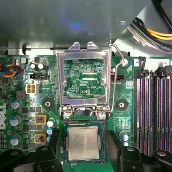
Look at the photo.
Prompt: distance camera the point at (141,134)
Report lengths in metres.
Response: Somewhere near 0.172 metres.

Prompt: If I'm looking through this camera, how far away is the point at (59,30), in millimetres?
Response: 120 millimetres or so.

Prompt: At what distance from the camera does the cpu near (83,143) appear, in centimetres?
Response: 16.5 centimetres.

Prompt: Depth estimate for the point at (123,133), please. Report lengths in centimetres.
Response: About 17.4 centimetres.

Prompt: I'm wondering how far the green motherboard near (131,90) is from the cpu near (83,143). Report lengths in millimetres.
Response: Roughly 71 millimetres.

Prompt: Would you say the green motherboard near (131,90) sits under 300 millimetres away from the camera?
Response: yes

